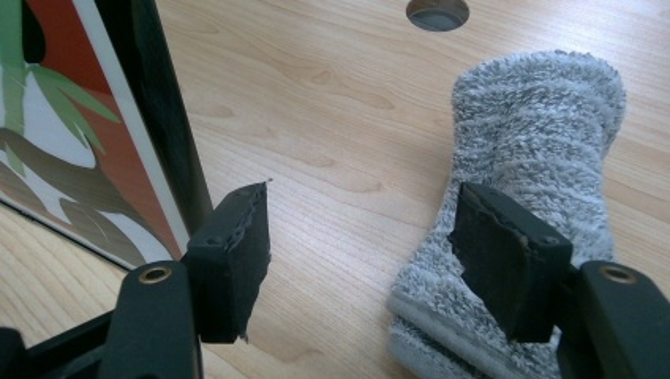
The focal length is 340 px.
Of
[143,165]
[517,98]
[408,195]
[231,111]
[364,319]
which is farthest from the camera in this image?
[231,111]

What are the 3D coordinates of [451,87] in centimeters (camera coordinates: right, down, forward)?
(8.0, -7.0, 23.5)

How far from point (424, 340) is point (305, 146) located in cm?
13.5

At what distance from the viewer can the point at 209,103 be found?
248 mm

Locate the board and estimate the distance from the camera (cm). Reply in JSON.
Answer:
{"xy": [71, 119], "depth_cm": 10.8}

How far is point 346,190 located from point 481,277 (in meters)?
0.126

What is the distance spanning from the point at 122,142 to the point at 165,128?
0.067 ft

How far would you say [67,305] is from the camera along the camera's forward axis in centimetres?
18.9

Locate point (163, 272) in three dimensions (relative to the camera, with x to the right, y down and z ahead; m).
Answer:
(-0.033, 0.016, 0.065)

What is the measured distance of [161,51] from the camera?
85mm

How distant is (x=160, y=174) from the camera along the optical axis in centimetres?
10.7

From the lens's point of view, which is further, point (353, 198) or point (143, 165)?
point (353, 198)

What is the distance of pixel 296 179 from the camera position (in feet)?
0.699

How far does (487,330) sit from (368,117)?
14.9 centimetres

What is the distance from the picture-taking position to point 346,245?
191 mm

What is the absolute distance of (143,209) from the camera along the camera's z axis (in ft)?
0.424

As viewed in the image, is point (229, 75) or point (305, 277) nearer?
point (305, 277)

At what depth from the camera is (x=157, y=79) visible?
8.7 cm

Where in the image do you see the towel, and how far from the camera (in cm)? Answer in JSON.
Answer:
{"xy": [536, 135], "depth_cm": 13.7}
